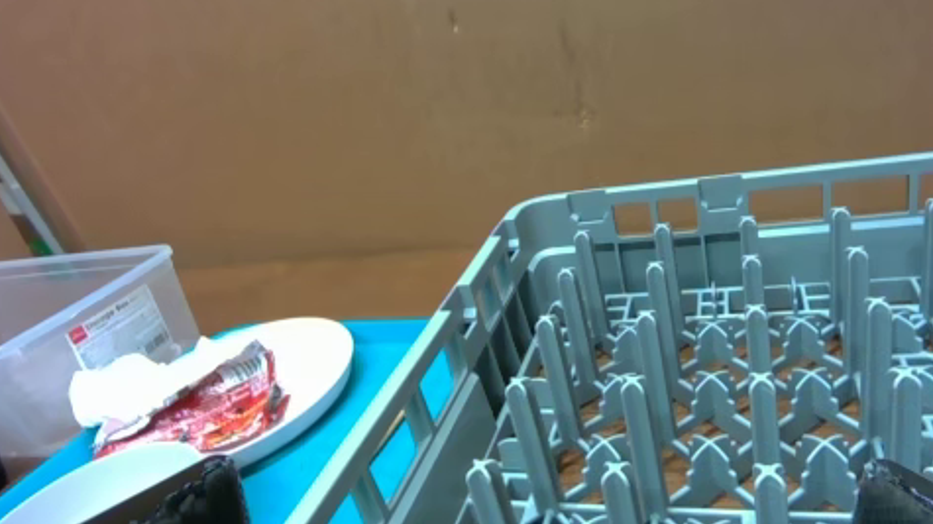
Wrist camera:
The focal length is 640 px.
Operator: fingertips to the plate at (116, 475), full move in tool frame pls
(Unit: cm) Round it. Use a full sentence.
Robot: Using the gripper's own axes, the move from the fingertips to the plate at (116, 475) is 26 centimeters left, 20 centimeters down and 21 centimeters forward.
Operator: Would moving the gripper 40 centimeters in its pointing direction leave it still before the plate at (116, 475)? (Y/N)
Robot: N
